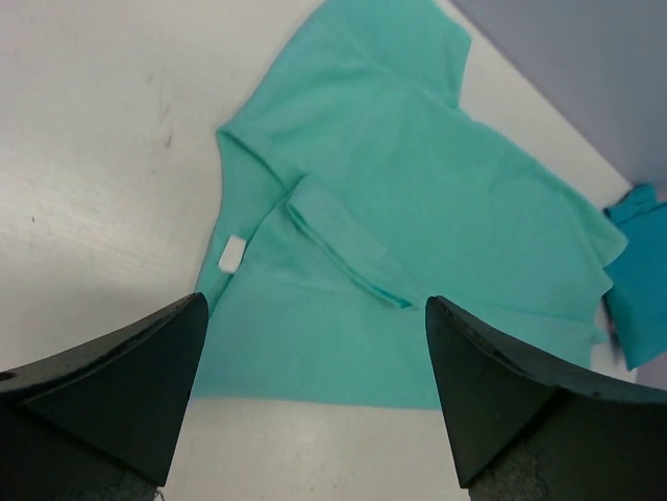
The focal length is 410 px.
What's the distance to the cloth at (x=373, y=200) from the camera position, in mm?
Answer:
Around 386 mm.
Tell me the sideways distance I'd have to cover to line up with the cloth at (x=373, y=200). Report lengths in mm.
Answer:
Right by 42 mm.
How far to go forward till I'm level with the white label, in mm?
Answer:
Around 113 mm.
